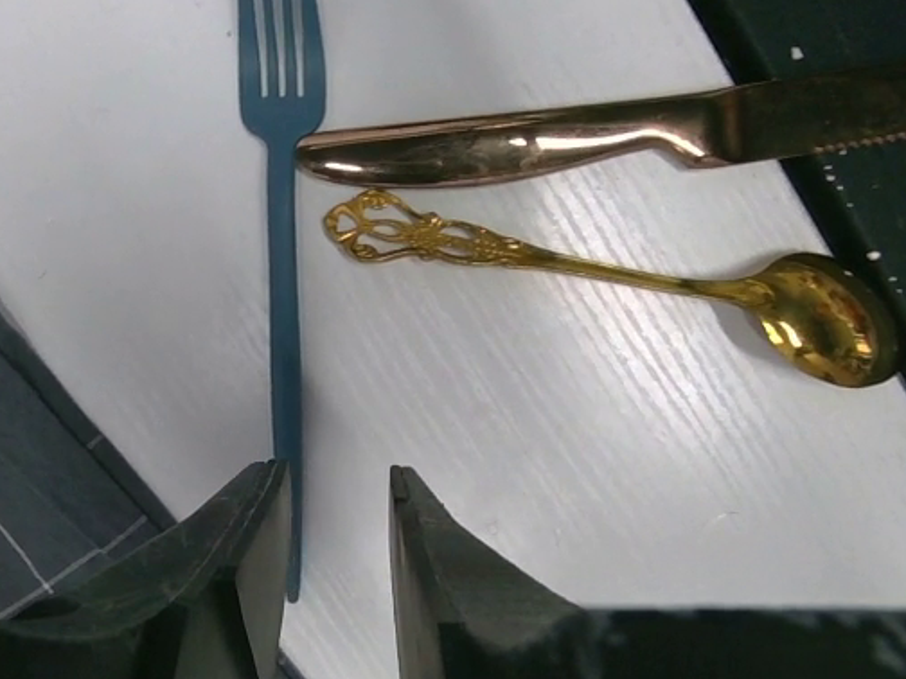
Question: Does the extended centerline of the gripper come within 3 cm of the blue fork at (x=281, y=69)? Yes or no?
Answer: No

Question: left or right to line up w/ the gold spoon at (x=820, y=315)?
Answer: Right

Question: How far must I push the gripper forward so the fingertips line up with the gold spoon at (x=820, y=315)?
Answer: 5.5 cm

